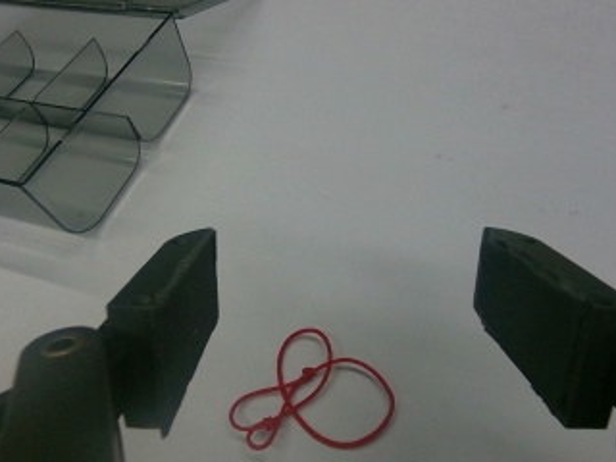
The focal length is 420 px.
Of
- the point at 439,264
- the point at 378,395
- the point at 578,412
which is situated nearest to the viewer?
the point at 578,412

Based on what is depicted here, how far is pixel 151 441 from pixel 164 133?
0.516 ft

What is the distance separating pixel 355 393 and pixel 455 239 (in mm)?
77

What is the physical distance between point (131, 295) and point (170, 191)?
0.482 feet

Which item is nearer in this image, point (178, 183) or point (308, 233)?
point (308, 233)

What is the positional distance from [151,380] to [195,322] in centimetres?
1.7

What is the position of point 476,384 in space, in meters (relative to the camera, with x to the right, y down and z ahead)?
(0.058, 0.053, 0.144)

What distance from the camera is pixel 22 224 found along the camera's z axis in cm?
20.5

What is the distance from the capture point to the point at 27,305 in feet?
0.589

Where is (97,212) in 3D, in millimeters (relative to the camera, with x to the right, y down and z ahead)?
(-99, -9, 196)

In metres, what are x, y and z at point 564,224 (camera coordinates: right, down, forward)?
(0.110, -0.003, 0.177)

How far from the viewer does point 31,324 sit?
0.571ft

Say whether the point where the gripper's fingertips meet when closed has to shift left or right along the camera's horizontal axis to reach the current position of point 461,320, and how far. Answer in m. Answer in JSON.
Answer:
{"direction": "right", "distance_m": 0.049}

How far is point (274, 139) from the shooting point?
22.2 centimetres

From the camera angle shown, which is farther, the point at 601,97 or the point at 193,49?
the point at 193,49

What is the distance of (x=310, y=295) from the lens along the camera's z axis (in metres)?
0.169

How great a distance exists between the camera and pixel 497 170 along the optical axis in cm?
19.7

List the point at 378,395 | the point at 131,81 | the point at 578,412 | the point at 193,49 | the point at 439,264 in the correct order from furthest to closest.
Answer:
the point at 193,49
the point at 131,81
the point at 439,264
the point at 378,395
the point at 578,412

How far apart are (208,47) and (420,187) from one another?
6.96 inches

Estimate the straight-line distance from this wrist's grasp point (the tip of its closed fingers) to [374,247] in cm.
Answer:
7.0

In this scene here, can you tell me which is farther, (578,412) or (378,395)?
(378,395)

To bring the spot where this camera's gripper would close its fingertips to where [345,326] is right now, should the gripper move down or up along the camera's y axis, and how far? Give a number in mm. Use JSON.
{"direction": "down", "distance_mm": 30}

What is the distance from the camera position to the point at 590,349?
0.067 meters

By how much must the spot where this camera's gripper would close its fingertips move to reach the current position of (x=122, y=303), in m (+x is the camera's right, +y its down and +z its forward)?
(-0.039, 0.005, -0.045)

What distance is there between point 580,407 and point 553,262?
1.01 inches

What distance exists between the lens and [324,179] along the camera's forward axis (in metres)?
0.203

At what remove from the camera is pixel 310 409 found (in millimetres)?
145
